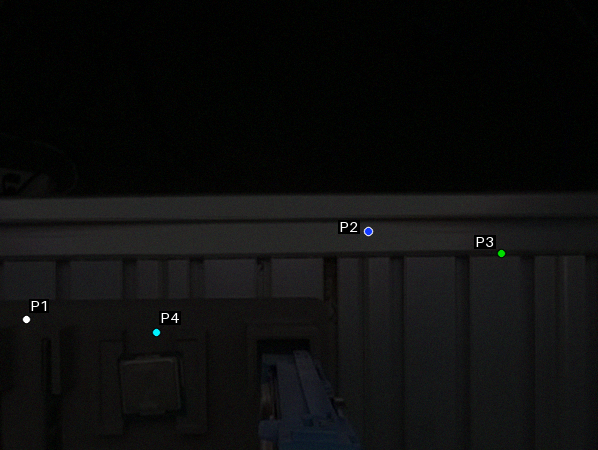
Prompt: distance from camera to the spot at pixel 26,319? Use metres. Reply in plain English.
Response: 0.321 metres, roughly.

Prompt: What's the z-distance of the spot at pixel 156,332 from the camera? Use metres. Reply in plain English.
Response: 0.323 metres from the camera.

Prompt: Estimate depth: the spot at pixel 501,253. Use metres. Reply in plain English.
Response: Looks like 0.353 metres.

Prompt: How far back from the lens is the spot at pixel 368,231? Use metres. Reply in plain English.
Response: It's roughly 0.348 metres from the lens.

